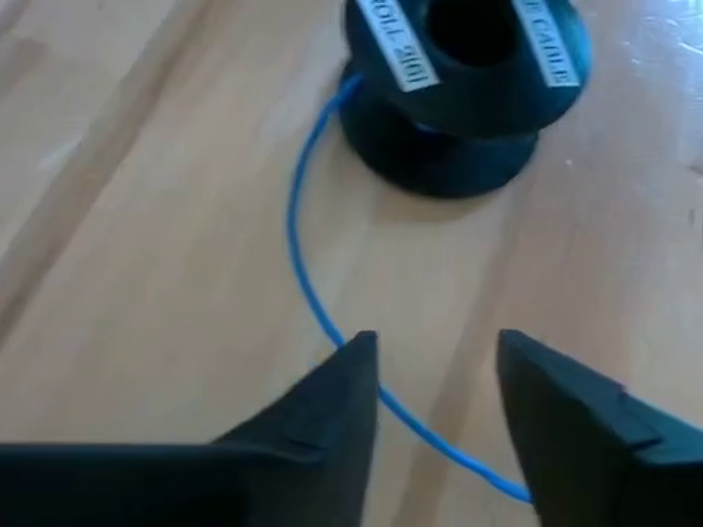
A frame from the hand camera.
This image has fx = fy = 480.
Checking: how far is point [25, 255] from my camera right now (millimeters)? 137 mm
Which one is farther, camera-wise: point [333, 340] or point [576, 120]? Point [576, 120]
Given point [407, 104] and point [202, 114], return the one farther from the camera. Point [202, 114]
